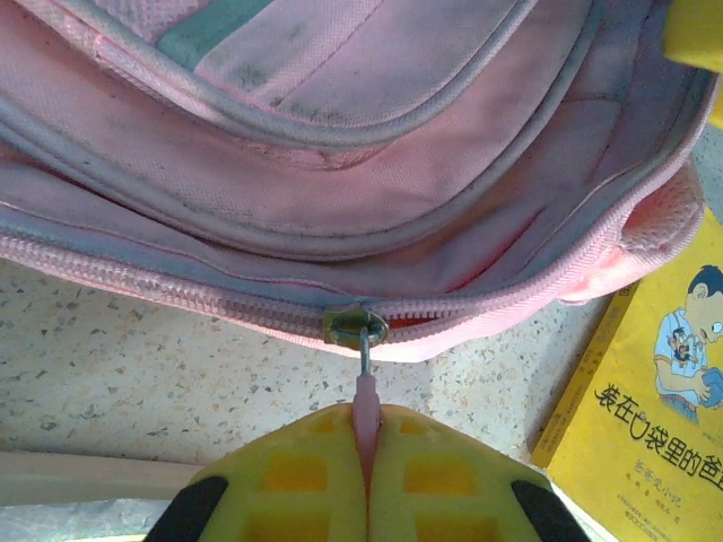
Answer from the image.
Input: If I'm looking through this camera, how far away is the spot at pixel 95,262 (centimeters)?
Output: 9.3 cm
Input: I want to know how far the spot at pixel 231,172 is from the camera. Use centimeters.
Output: 12.5 cm
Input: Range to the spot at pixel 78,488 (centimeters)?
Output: 13.3 cm
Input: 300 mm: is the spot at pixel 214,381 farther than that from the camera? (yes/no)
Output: No
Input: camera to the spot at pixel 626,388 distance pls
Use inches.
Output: 9.5 in
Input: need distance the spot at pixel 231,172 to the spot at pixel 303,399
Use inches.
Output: 3.9 in
